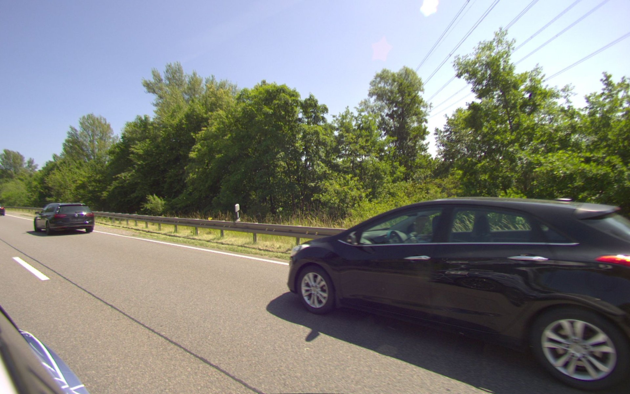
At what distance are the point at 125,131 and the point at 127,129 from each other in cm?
48

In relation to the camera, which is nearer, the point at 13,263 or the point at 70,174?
the point at 13,263

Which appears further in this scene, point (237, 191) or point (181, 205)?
point (181, 205)

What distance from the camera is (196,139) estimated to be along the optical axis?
2574cm

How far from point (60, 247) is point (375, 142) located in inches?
651

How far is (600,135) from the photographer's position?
1051 centimetres

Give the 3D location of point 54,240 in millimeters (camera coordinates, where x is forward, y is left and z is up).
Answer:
(13050, 10184, -1743)

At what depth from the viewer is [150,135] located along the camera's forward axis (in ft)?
112

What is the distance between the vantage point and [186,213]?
93.1 feet

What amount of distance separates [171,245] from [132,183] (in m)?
22.3

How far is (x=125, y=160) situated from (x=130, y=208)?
6.31 meters

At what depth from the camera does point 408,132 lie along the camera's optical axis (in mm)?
23127

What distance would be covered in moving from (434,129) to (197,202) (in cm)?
1793

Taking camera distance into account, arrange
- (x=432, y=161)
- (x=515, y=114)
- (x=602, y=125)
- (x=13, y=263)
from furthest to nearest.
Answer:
(x=432, y=161) > (x=515, y=114) > (x=602, y=125) > (x=13, y=263)

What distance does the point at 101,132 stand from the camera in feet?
229

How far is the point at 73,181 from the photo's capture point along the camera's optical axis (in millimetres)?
54562

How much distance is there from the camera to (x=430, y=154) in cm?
2528

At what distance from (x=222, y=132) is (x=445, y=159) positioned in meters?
16.5

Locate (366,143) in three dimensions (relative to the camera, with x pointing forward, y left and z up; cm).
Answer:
(2101, -360, 327)

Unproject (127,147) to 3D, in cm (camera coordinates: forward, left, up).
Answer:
(3588, 2002, 517)

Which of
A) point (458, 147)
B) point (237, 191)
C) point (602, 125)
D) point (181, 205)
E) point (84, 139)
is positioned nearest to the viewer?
point (602, 125)

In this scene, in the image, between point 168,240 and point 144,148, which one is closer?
point 168,240

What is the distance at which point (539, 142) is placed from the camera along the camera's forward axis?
10.9 m
